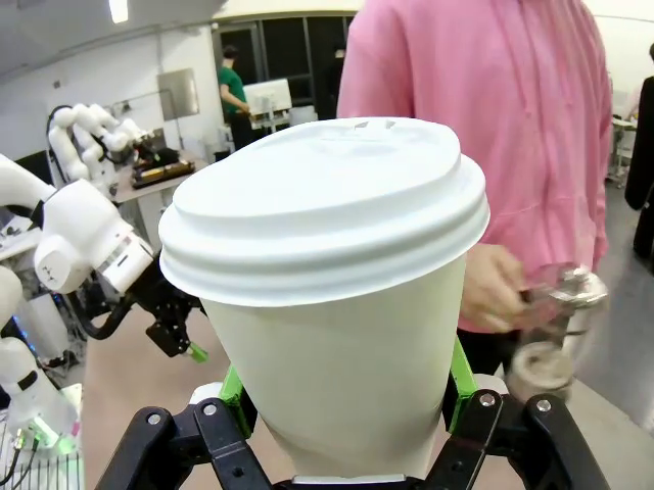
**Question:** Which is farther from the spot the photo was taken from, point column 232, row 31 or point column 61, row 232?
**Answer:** Point column 232, row 31

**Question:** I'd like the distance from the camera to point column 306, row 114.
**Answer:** 15.9 feet

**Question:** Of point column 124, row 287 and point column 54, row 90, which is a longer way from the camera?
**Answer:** Point column 54, row 90

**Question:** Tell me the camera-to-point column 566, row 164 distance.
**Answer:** 1.3 feet

